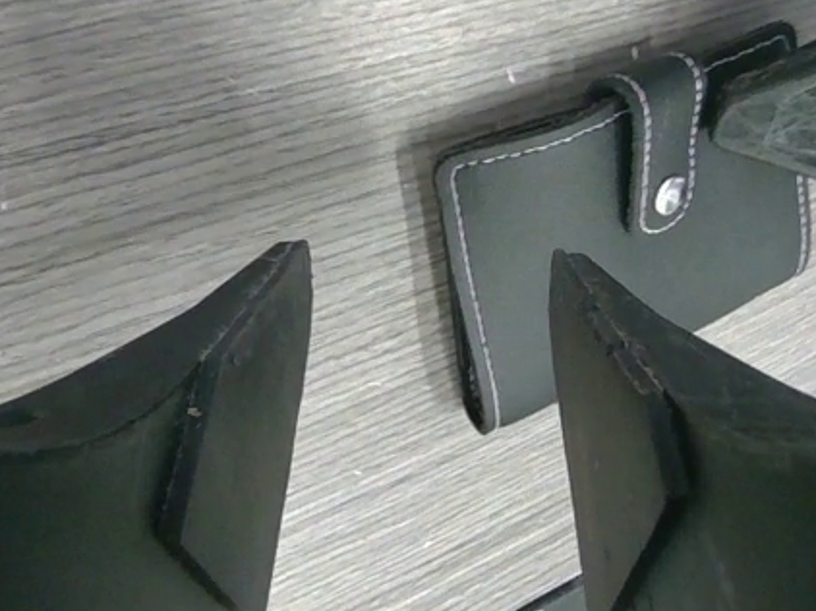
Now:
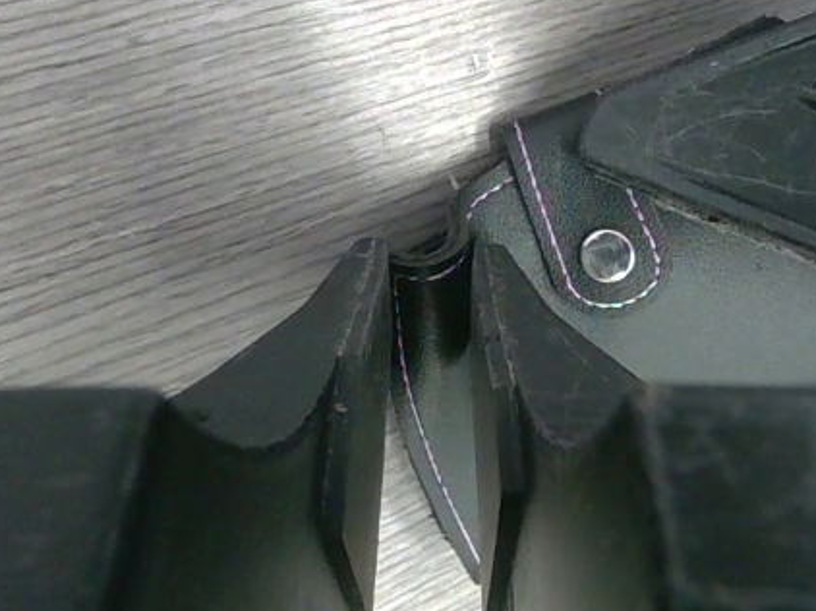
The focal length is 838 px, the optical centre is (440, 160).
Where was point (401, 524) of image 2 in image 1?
[430, 367]
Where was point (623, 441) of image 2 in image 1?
on the gripper
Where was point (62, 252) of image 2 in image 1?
[200, 102]
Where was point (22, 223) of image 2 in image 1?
[172, 73]
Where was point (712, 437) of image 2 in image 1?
on the gripper
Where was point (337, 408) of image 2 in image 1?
on the gripper
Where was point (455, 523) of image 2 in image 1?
[482, 364]
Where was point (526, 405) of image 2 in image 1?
on the gripper
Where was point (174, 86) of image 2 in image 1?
out of view
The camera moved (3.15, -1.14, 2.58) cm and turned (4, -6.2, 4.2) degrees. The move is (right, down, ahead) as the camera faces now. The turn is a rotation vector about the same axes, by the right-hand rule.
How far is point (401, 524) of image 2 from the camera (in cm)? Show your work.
Same point in image 1: (430, 367)
Lens distortion: small
Corrected for the turn = (430, 367) rotated by (-4, 6.2, -4.2) degrees = (539, 428)
Parallax in x = 539 − 401 = 138 px
Pixels from centre = 539 − 440 = 99 px
Depth = (focal length × move right − pixels from centre × move ahead) ÷ parallax = (838 × 3.15 − 99 × 2.58) ÷ 138 = (2639.7 − 255.42) ÷ 138 = 2384.28 ÷ 138 = 17.3 cm
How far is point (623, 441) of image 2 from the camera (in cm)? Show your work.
Same point in image 1: it moves with the camera, so can't triangulate
Estimated depth ≈ 3.6 cm
